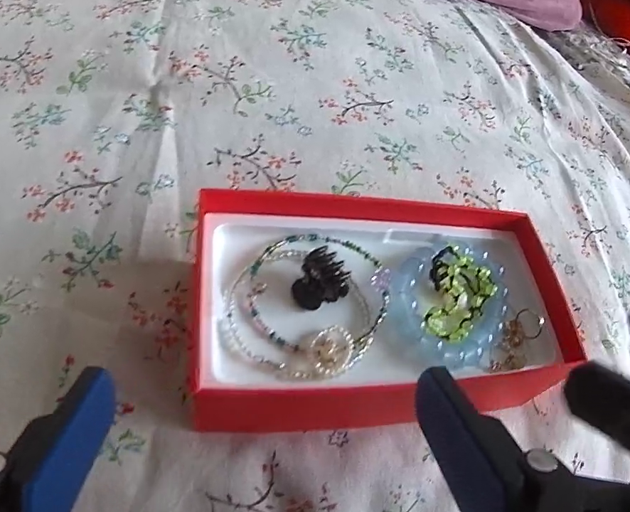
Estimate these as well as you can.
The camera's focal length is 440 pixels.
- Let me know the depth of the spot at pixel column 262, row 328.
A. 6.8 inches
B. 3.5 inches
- A. 6.8 inches
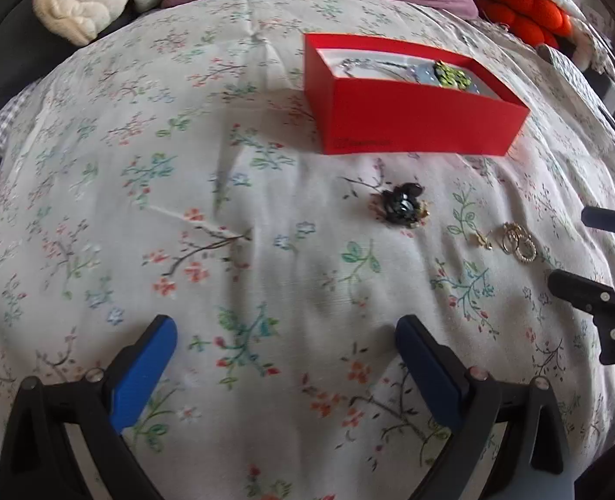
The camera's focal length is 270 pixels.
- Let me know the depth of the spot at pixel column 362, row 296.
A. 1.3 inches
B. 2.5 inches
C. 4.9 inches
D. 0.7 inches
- C. 4.9 inches
